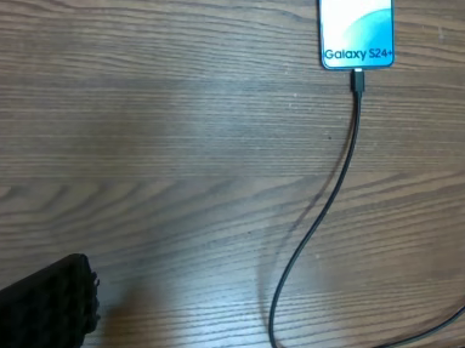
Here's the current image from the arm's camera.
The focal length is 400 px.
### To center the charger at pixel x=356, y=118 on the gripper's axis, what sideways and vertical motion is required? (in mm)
right: 71 mm, down: 81 mm

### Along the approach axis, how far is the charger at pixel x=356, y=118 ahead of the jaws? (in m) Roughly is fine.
around 0.29 m

